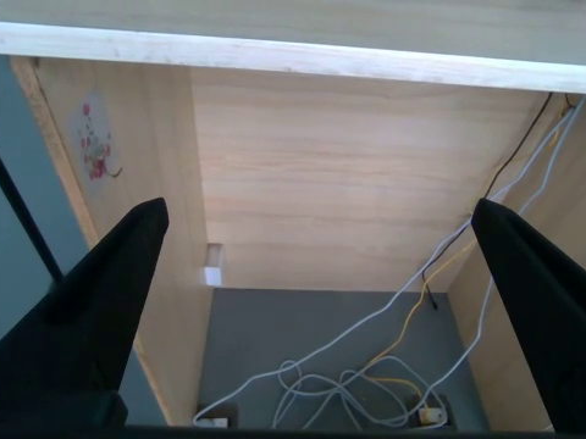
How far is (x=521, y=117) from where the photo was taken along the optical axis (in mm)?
878

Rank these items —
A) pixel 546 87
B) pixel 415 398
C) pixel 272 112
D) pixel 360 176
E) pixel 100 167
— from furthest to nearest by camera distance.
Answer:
pixel 415 398 > pixel 360 176 > pixel 272 112 > pixel 100 167 > pixel 546 87

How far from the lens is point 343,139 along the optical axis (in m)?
0.902

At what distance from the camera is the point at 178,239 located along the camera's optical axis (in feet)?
2.402

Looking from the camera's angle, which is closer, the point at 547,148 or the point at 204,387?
the point at 547,148

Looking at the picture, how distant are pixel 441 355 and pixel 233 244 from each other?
0.693 meters

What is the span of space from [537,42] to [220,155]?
735 millimetres

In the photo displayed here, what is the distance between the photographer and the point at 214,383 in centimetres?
110.0

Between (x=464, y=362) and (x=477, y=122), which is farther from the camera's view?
(x=464, y=362)

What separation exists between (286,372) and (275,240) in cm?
37.2

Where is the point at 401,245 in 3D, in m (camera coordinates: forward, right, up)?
(1.171, 0.316, -0.078)

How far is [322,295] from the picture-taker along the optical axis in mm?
1301

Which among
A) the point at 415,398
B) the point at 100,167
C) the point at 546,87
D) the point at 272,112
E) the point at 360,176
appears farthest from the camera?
the point at 415,398

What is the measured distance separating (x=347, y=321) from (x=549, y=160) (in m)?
0.695

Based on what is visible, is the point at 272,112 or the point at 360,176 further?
the point at 360,176

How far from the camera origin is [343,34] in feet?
0.724

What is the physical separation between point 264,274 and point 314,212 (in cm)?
30.1

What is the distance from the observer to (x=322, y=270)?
48.76 inches

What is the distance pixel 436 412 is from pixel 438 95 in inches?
32.46

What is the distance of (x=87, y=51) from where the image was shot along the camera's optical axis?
0.673ft

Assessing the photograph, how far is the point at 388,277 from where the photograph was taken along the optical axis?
1280mm

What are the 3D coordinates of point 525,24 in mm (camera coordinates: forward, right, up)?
(296, 170, 142)

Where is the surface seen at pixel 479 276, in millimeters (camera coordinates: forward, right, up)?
(1148, 533, -163)
